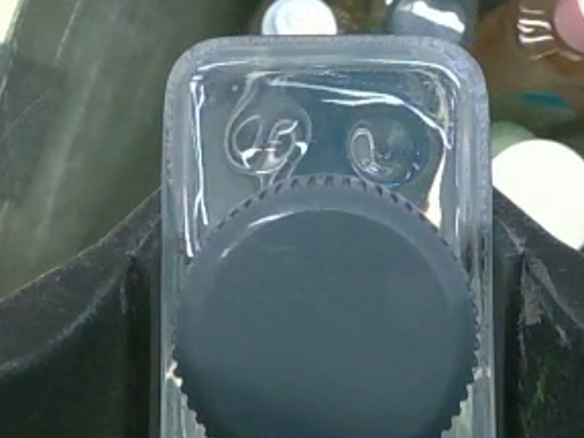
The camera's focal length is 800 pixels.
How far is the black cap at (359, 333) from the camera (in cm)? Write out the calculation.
Physical size ~ 3.4 cm
Opposite edges: (176, 333), (475, 333)
Size in pixels = 475 - 176 = 299 px
Depth = focal length * physical size / size in pixels = 800 * 3.4 / 299 = 9.1 cm
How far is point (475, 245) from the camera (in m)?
0.112
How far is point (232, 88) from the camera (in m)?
0.119
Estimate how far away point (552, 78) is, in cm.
34.5
